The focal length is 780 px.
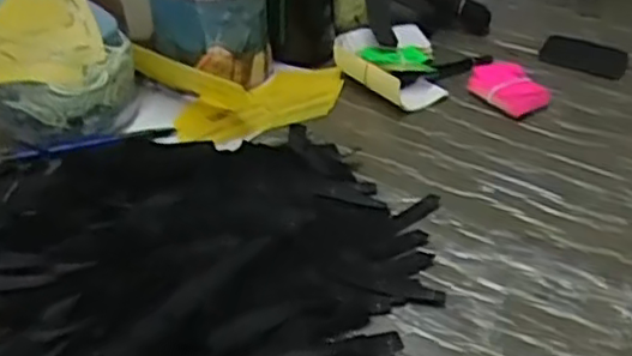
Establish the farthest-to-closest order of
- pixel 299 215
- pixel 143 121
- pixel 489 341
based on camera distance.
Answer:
pixel 143 121 → pixel 299 215 → pixel 489 341

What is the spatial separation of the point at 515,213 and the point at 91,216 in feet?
1.042

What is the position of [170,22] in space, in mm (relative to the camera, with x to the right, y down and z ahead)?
(-130, -140, 707)

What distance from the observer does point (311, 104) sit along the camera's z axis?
0.712 m

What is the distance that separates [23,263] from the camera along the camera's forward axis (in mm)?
531

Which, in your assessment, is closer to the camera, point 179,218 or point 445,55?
point 179,218

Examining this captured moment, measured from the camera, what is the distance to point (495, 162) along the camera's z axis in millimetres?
660

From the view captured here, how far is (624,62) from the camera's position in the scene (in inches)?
32.00

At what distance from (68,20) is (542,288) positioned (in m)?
0.437

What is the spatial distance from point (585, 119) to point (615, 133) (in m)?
0.033

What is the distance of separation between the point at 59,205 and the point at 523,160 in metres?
0.375

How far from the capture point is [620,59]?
81.8 cm

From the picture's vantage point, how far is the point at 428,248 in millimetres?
574

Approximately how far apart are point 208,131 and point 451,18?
1.040 ft

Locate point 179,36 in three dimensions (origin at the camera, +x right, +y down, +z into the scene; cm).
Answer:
(-12.4, -12.8, 71.1)

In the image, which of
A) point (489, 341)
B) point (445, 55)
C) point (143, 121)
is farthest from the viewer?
point (445, 55)

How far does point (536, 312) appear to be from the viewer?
20.70 inches

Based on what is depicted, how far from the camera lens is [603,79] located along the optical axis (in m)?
0.781

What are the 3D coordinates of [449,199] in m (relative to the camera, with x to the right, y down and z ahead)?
(0.107, 0.017, 0.622)

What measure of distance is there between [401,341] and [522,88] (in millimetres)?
342

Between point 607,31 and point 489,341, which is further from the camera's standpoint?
point 607,31

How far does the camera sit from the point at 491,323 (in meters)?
0.517

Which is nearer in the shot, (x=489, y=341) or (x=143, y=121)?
(x=489, y=341)
